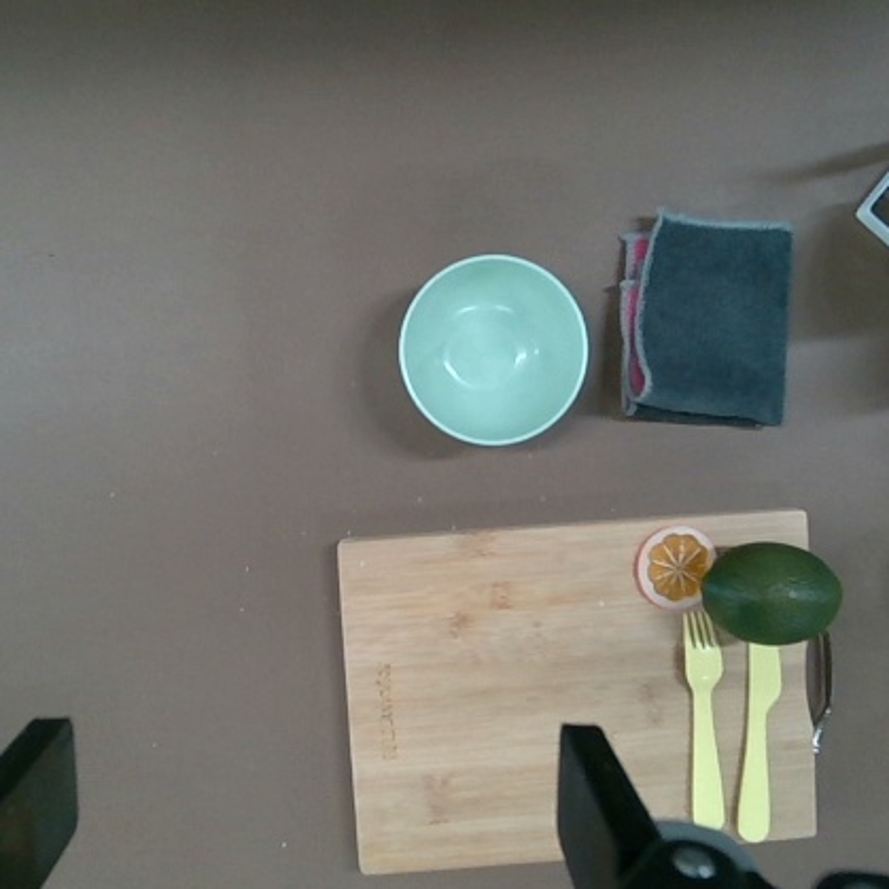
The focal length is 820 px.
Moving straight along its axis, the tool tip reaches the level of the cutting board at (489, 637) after 39.2 cm.
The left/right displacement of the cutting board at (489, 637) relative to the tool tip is 9.1 cm right.
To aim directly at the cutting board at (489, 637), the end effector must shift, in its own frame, down.
